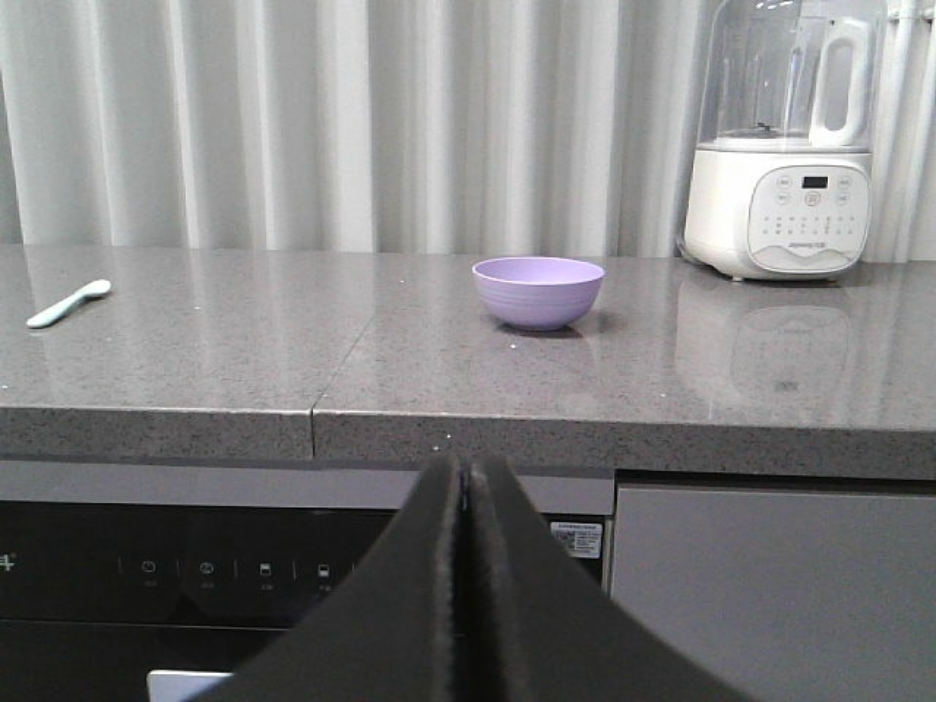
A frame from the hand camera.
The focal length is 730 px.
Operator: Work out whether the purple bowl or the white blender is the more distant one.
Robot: The white blender
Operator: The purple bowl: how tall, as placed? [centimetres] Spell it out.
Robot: Six centimetres
